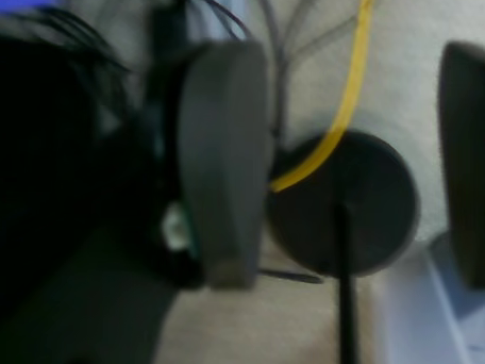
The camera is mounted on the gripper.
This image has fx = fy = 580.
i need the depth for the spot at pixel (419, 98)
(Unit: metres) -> The depth is 0.77 metres.
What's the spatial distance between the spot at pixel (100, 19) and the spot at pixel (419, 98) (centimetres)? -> I get 44 centimetres.
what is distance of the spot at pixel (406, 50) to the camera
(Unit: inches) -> Roughly 29 inches.
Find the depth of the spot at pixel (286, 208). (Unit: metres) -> 0.85 metres from the camera.
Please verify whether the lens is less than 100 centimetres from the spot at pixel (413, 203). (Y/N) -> Y.
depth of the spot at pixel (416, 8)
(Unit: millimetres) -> Roughly 722 millimetres from the viewpoint.
